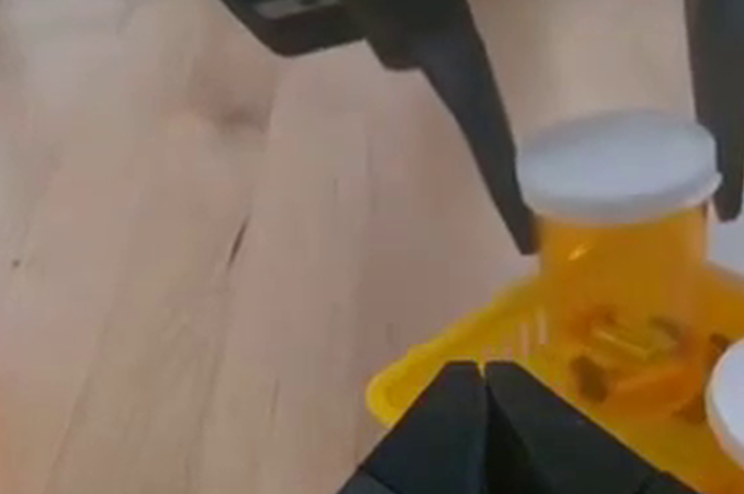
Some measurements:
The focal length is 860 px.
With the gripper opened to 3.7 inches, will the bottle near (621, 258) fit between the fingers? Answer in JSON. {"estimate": true}
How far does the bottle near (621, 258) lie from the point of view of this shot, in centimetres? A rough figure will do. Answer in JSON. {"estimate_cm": 20}
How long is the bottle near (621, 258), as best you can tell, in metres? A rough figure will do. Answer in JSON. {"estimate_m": 0.07}
